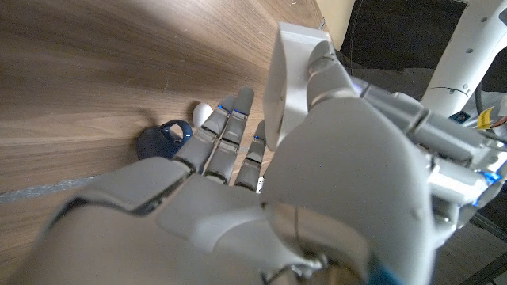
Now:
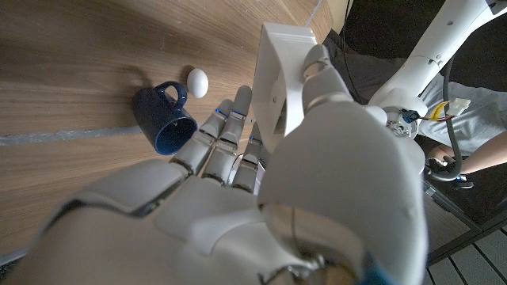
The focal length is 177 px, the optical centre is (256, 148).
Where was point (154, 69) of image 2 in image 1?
[159, 108]
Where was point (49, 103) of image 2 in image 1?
[48, 154]
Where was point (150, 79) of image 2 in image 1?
[155, 118]
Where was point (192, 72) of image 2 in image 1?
[197, 107]
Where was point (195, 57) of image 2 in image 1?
[200, 92]
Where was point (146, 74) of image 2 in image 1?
[151, 114]
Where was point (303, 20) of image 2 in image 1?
hidden
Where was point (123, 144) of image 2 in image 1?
hidden
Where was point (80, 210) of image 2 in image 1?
on the gripper
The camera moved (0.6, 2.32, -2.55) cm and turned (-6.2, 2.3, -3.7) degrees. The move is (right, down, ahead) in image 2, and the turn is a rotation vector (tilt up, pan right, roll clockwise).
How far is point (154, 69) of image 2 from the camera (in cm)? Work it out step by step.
In image 1: (159, 108)
Lens distortion: small, but non-square pixels can throw off triangulation
Depth by eye ≈ 32.5 cm
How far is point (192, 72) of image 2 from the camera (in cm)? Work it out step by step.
In image 1: (197, 107)
Lens distortion: small, but non-square pixels can throw off triangulation
Depth by eye ≈ 37.3 cm
